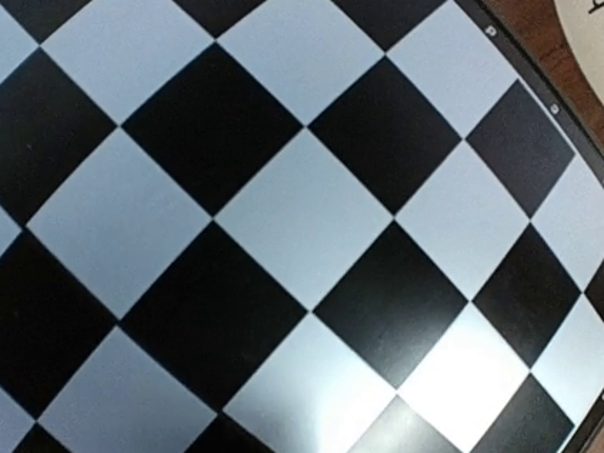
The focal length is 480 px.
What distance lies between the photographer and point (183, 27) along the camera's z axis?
0.112 metres

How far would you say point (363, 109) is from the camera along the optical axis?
0.394ft

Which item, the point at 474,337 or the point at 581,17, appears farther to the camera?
the point at 581,17

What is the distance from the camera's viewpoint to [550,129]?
5.30 inches

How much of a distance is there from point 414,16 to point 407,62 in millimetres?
16

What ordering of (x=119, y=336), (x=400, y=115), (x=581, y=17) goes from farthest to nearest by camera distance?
(x=581, y=17), (x=400, y=115), (x=119, y=336)

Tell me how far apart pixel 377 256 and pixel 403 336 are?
2.2 cm

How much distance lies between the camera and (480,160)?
0.417ft

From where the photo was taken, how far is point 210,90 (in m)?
0.112

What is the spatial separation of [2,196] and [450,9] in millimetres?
131

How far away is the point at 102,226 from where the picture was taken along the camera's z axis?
103mm

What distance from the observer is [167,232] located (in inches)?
4.20

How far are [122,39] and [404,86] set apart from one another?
7.4cm

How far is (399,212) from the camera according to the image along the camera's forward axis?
0.120 metres

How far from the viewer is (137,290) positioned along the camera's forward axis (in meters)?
0.104

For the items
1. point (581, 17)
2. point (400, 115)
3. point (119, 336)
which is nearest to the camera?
point (119, 336)

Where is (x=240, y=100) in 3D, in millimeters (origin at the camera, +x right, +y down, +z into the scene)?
(-15, -30, 113)

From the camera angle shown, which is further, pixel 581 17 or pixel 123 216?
pixel 581 17

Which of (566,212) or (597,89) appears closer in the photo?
(566,212)

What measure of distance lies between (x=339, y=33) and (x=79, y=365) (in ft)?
0.342

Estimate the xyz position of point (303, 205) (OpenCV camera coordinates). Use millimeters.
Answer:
(0, -5, 114)

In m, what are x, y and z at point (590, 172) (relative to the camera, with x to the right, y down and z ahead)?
(0.094, -0.020, 0.138)

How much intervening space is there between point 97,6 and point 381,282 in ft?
0.331
